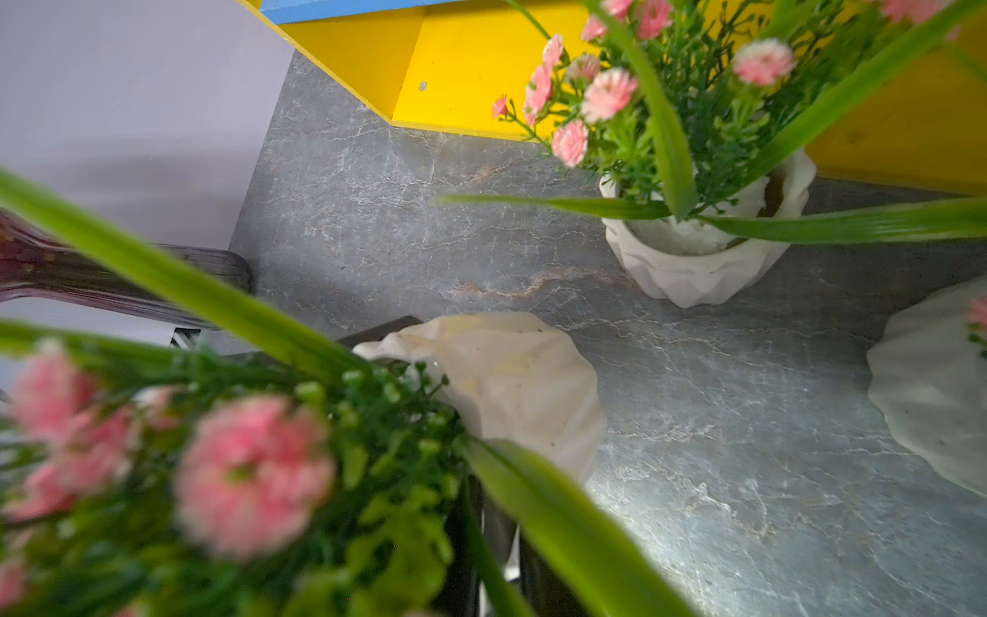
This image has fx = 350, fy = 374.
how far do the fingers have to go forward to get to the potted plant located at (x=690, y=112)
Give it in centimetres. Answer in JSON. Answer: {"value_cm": 3.7}
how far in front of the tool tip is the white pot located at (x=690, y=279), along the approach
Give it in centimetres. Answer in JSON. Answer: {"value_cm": 9.0}
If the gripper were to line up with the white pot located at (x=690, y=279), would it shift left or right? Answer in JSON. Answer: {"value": "right"}
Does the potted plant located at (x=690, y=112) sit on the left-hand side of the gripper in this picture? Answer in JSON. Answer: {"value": false}
